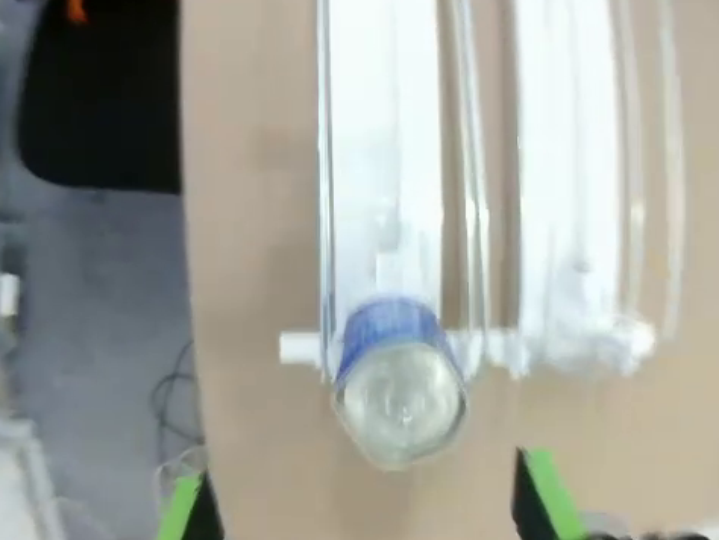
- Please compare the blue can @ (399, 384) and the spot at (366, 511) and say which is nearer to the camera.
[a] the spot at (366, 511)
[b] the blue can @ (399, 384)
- b
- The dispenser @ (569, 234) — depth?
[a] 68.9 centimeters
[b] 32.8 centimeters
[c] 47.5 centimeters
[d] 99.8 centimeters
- b
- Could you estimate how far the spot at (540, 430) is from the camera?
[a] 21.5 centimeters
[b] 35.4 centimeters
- b
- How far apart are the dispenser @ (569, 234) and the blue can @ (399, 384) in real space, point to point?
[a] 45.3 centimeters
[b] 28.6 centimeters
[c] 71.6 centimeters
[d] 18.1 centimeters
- d
